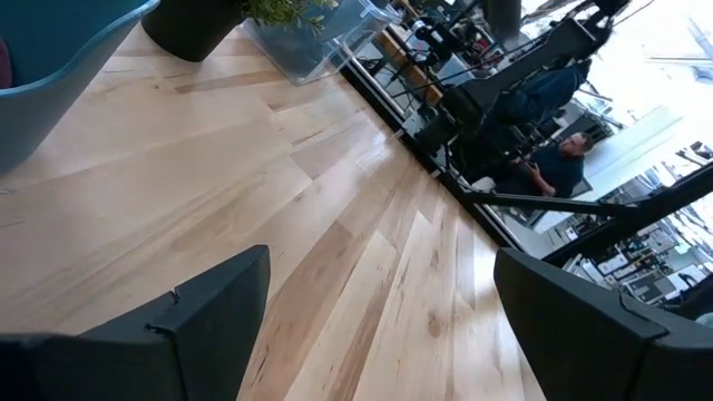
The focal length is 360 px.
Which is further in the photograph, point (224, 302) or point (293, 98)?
point (293, 98)

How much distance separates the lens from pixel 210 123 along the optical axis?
0.345 metres

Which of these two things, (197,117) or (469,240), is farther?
(469,240)

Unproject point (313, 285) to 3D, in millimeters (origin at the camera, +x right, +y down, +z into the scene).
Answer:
(-39, 69, 305)

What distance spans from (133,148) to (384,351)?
0.846ft

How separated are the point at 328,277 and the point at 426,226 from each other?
293mm

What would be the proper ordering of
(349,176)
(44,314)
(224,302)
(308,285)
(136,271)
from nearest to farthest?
(224,302) → (44,314) → (136,271) → (308,285) → (349,176)

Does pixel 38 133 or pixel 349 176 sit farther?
pixel 349 176

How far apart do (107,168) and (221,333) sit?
210mm

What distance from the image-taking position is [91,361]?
0.144 feet

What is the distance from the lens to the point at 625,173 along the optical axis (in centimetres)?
393.4

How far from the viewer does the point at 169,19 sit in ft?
1.152

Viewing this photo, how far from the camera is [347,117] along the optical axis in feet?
2.099

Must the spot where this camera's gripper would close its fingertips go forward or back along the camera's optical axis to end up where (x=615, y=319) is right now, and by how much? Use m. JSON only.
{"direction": "back", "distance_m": 0.046}

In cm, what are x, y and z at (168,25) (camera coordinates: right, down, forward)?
(-18.9, -17.7, 35.4)

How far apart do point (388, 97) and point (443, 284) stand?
1.717 ft

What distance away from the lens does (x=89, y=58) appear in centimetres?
14.3

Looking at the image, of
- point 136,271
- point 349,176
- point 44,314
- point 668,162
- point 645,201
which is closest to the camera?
point 44,314

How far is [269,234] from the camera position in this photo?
0.307 metres

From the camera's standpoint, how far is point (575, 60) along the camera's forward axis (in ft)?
2.275

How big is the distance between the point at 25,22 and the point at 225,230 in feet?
0.537

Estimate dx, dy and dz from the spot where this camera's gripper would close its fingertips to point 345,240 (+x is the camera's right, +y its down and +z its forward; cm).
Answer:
(-2.4, 2.0, 27.8)

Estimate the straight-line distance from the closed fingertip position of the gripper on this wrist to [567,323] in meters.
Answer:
0.049

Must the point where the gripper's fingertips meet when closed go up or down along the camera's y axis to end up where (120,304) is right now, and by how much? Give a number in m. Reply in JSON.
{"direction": "down", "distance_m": 0.034}

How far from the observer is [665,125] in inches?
147.48

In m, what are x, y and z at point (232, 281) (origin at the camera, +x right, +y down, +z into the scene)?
(-0.028, 0.017, 0.080)

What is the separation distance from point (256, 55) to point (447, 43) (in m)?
2.010
